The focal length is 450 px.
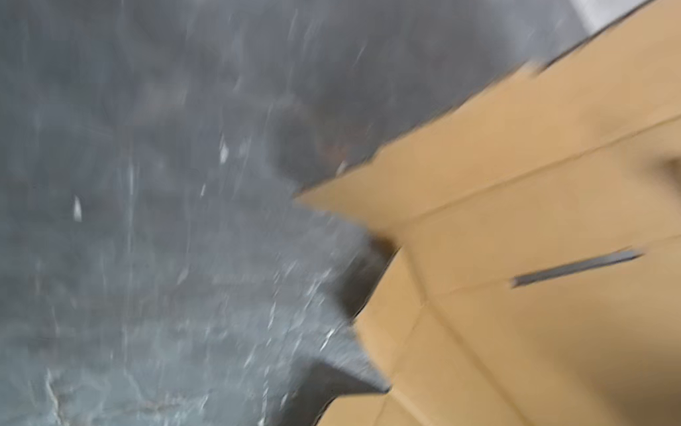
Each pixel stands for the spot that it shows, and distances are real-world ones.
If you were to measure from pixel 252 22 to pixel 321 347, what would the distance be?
13.4 centimetres

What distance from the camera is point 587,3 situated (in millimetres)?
421

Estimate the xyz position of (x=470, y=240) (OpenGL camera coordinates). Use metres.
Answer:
(0.061, -0.012, -0.201)

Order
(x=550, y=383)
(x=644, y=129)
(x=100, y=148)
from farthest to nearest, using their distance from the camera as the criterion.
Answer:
(x=550, y=383) > (x=100, y=148) > (x=644, y=129)

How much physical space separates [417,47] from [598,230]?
0.463 feet

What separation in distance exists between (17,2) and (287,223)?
0.11 meters

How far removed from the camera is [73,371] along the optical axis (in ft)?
0.48

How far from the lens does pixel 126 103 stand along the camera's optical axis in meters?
0.17

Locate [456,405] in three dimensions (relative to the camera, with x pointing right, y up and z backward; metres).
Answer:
(0.068, -0.105, -0.246)

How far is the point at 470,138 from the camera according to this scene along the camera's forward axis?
155 millimetres

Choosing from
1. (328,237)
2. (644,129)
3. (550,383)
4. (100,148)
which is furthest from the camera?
(550,383)

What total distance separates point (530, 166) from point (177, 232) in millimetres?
133

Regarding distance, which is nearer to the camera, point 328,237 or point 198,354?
point 198,354

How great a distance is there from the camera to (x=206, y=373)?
0.17m

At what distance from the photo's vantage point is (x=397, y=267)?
0.736ft

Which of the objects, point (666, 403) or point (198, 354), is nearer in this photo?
point (198, 354)

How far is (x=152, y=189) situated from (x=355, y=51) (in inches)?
4.68

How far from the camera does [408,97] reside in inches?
9.87

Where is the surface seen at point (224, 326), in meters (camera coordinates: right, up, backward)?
(-0.044, -0.042, -0.177)

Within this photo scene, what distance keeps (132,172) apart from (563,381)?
24.3cm

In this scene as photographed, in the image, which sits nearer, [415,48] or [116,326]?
[116,326]

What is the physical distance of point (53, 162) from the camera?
5.96 inches

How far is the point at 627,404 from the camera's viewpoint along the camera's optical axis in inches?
9.41
